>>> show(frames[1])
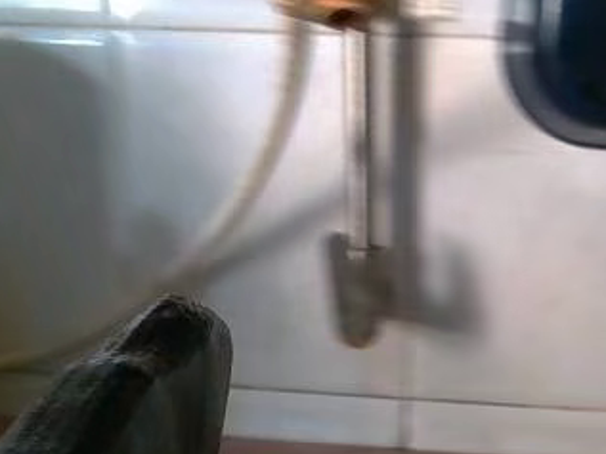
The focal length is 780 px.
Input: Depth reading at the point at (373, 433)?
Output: roughly 0.530m
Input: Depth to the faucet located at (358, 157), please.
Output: roughly 0.480m
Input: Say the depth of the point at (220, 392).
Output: roughly 0.098m
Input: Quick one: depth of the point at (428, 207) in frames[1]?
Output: roughly 0.500m
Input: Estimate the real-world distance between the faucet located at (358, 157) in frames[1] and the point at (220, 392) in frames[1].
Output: roughly 0.390m
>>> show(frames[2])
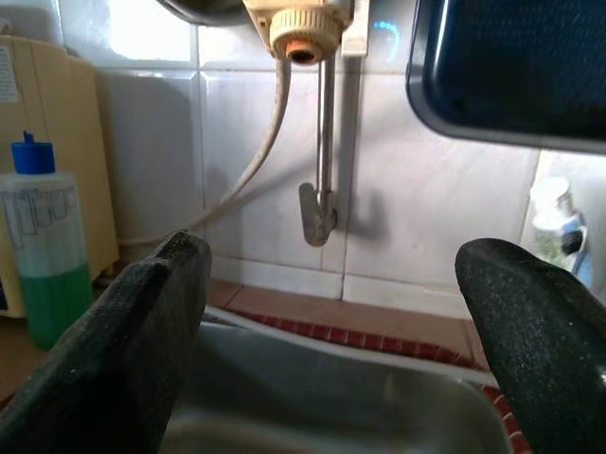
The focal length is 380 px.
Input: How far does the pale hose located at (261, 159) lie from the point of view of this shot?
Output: roughly 0.416m
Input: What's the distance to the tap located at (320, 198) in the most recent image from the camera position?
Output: roughly 0.412m
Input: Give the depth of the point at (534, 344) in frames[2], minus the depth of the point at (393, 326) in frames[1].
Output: -0.445m
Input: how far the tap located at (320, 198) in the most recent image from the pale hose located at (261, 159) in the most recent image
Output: roughly 0.077m
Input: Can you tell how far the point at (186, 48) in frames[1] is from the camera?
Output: roughly 0.521m
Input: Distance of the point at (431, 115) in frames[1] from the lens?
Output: roughly 0.490m
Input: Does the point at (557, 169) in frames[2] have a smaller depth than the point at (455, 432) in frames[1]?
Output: yes
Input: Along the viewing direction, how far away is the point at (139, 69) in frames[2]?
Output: roughly 0.486m
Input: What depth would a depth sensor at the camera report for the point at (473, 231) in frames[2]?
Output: roughly 0.437m
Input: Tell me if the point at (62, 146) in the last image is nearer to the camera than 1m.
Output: yes
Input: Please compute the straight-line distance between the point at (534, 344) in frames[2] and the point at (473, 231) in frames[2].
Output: roughly 0.397m
